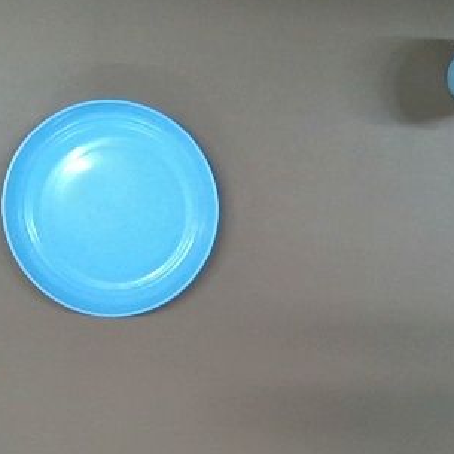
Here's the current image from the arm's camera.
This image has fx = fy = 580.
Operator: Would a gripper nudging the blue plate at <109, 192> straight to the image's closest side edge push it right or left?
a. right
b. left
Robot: b
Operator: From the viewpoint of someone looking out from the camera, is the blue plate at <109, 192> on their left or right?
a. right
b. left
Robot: b
